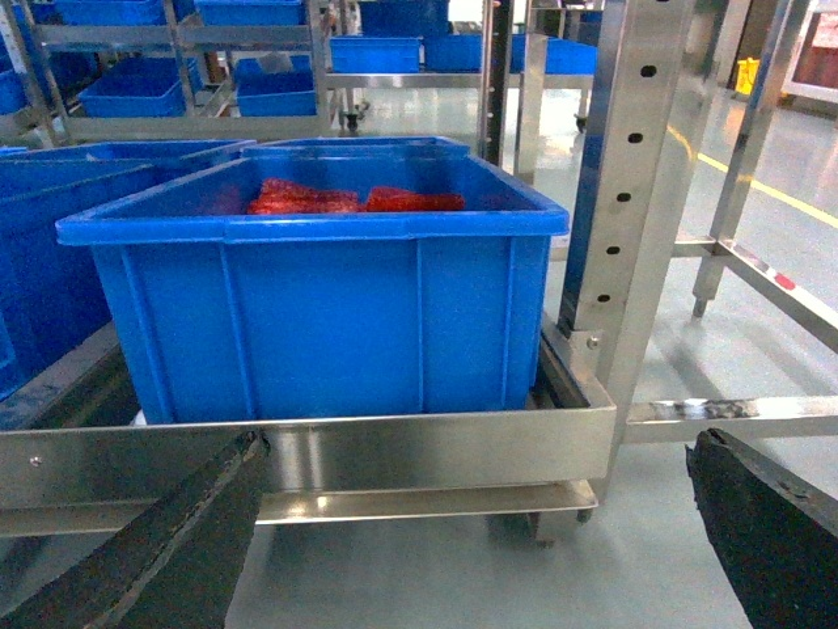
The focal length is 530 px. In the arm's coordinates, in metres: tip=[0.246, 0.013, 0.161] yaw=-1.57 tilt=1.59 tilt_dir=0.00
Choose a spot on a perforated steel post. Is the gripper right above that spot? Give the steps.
Perforated steel post: pixel (629, 172)
Spot straight below the gripper: below the image
Gap right in the image ≈ 0.157 m
Gap up in the image ≈ 0.373 m
Image right, in the arm's axes = (cos(yaw), sin(yaw)) = (cos(-1.57), sin(-1.57)) = (0.001, -1.000)
Image up, in the arm's axes = (-sin(yaw), cos(yaw)) = (1.000, 0.001)
Move = gap right × image right + gap up × image up = 0.157 × (0.001, -1.000) + 0.373 × (1.000, 0.001) = (0.373, -0.157) m
Target = tip + move = (0.246, 0.013) + (0.373, -0.157) = (0.619, -0.144) m
Distance to move = √(0.373² + (-0.157)²) = 0.405 m
Lined up (within 0.02 m)? 0.405 ≥ 0.02, so no
